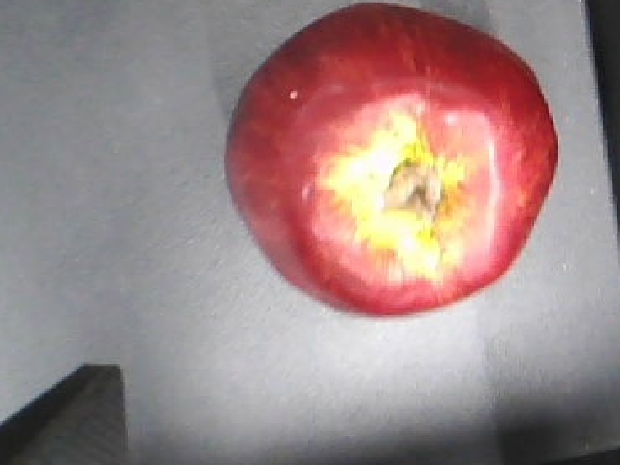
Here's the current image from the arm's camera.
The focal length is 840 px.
**The dark red apple @ (391,159) width, in centimeters? A rough figure will do.**
Around 7 cm.

